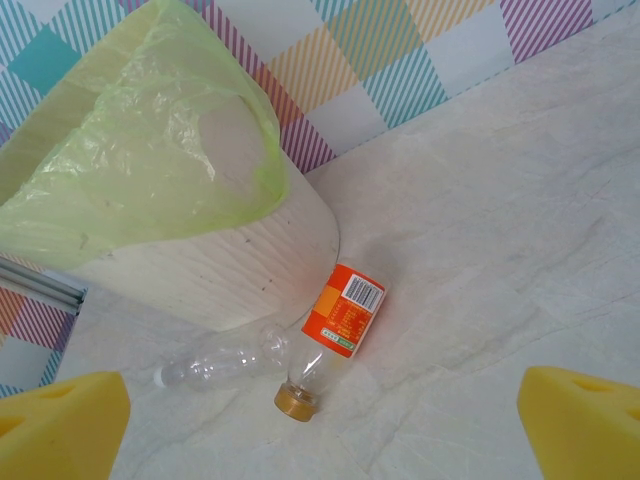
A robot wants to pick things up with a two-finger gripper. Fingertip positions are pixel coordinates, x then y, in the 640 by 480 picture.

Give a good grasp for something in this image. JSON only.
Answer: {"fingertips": [[175, 405], [184, 347]]}

